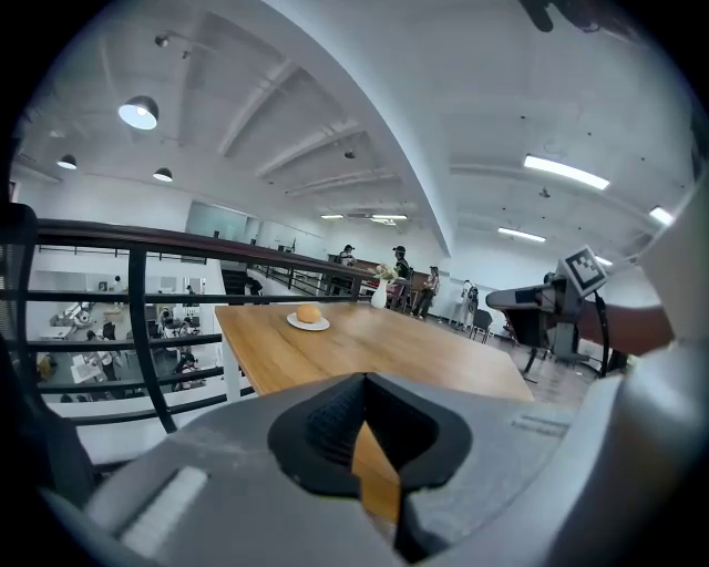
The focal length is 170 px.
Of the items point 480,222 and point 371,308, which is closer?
point 371,308

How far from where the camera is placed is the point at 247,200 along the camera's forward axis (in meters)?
4.92

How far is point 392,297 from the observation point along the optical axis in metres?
2.46

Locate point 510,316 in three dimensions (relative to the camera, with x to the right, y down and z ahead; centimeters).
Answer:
(24.3, 4.8, 21.0)

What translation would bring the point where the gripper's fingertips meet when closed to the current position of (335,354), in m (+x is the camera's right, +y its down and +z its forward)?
(-0.067, 0.129, 0.312)

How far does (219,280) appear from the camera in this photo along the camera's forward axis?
10.281 feet

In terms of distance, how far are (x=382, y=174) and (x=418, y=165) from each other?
2.35 metres

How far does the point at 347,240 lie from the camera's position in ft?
20.84

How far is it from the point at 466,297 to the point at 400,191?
11.554 ft

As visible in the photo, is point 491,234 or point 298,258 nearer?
point 298,258

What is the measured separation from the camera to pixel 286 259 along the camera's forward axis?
29.99 inches

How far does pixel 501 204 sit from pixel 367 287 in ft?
12.42

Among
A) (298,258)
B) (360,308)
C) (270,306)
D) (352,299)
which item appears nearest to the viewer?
(270,306)

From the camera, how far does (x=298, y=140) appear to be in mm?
3036

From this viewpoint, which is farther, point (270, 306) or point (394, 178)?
point (394, 178)

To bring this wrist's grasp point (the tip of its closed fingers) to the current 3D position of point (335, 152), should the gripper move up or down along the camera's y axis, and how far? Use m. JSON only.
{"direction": "up", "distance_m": 3.111}

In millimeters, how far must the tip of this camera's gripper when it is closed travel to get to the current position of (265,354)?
330

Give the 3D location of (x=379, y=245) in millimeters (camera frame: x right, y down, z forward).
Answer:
(780, -1465, 5832)

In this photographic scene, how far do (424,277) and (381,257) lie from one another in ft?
5.39

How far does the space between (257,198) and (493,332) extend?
29.587 feet

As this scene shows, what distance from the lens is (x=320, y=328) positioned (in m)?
0.55

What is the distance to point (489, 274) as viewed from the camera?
4.28 m

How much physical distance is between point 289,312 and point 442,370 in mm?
577

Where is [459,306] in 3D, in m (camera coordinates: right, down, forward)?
(3.142, 0.619, 4.697)

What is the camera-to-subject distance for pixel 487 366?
0.52 meters

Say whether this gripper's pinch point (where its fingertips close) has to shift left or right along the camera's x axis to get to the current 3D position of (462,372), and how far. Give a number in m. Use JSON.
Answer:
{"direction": "right", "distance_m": 0.327}

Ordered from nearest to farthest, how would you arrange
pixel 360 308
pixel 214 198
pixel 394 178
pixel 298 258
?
pixel 298 258 → pixel 360 308 → pixel 394 178 → pixel 214 198
